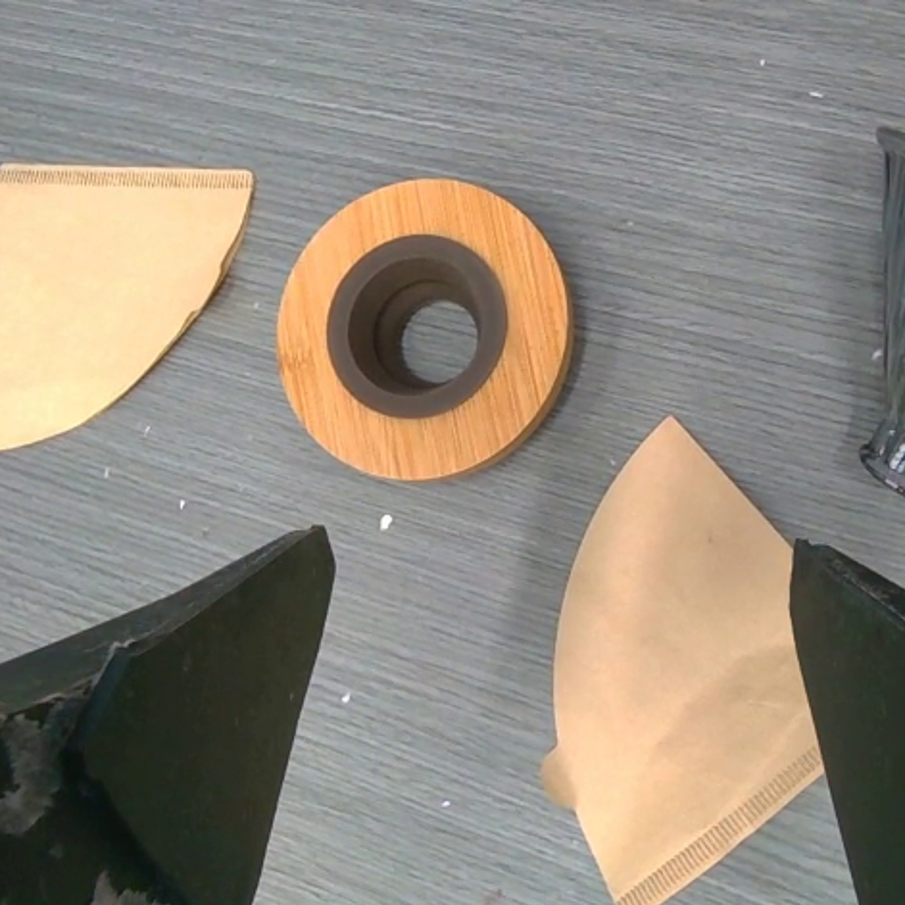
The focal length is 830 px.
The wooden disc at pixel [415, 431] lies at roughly 26.6 centimetres from the camera.
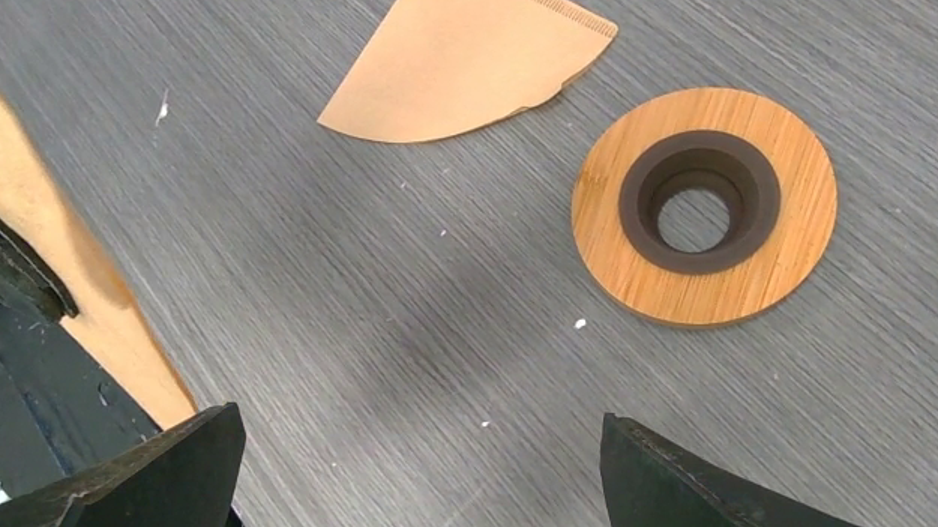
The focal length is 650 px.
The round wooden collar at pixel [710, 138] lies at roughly 26.2 centimetres from the camera.
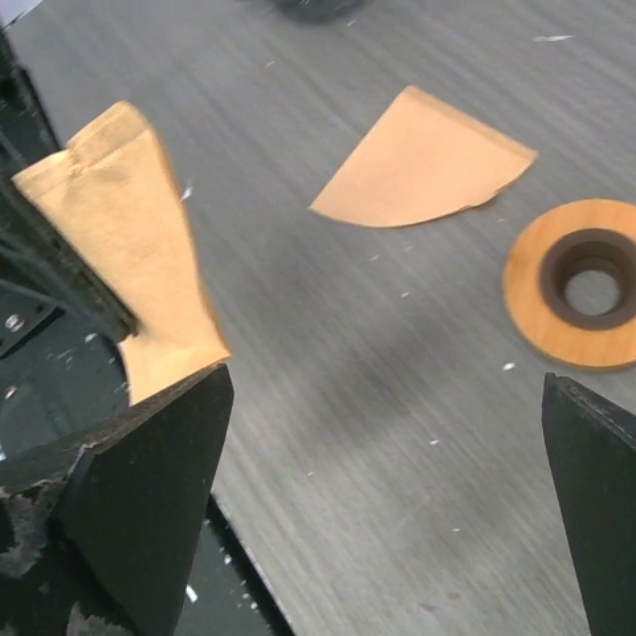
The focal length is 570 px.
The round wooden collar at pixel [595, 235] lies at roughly 32.4 centimetres from the camera.
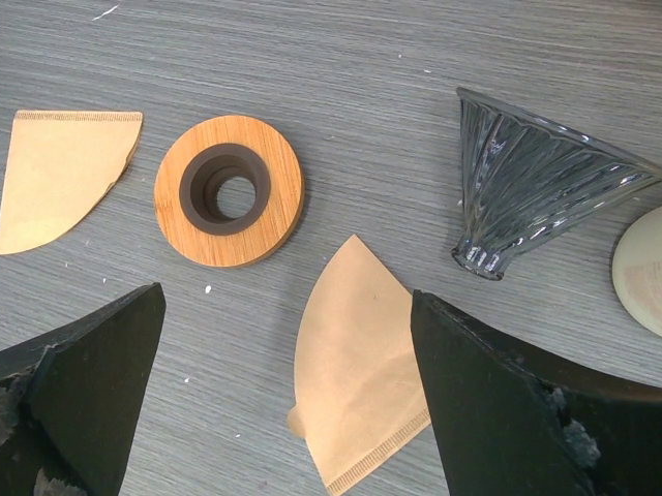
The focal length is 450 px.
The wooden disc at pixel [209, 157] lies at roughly 29.1 centimetres from the camera.
